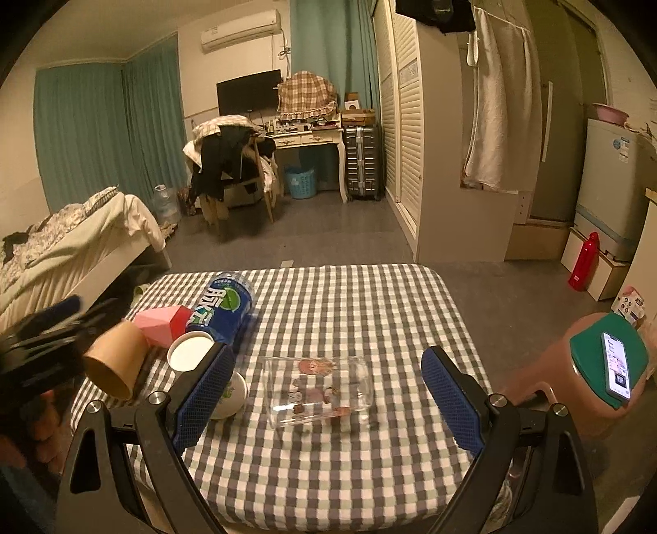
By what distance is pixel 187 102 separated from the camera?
2156mm

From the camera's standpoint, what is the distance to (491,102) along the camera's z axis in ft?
2.59

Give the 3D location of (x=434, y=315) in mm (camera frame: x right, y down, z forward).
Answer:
(153, 57, 344)

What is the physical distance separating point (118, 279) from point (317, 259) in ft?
4.93

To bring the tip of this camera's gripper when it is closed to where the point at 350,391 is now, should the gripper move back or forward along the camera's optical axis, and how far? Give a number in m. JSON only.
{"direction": "forward", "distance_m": 0.079}

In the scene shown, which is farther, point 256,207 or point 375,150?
point 256,207

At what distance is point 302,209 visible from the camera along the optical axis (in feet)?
7.49

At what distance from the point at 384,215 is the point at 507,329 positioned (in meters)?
1.38

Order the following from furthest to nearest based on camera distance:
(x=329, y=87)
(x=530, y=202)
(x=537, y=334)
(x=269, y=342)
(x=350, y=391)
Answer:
(x=329, y=87) > (x=530, y=202) > (x=537, y=334) > (x=269, y=342) > (x=350, y=391)

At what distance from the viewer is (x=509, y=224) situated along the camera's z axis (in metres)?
1.19

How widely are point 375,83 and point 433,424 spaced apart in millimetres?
2765

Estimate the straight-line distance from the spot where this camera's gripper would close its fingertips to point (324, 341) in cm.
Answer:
20.0

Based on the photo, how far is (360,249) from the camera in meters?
1.61

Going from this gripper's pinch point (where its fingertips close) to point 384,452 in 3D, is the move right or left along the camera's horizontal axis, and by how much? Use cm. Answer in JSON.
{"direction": "right", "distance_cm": 5.1}

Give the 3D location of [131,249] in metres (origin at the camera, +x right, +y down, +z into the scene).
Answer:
(-1.188, -0.159, 1.182)

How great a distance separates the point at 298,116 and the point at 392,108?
927 mm

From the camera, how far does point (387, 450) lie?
19.6 centimetres

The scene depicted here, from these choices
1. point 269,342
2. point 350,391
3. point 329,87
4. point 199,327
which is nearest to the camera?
point 350,391

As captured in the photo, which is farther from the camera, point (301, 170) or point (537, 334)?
point (301, 170)

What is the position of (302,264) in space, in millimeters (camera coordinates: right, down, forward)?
(-156, -72, 1515)

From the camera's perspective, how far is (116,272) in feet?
3.47

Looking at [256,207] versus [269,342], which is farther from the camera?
[256,207]

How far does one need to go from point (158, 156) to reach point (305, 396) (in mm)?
3705

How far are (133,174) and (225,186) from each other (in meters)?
2.28

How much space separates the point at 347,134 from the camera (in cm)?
199.0

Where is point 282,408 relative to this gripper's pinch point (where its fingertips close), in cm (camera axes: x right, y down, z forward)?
(-4.1, 7.7, 6.6)

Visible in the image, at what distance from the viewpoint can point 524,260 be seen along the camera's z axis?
134.2cm
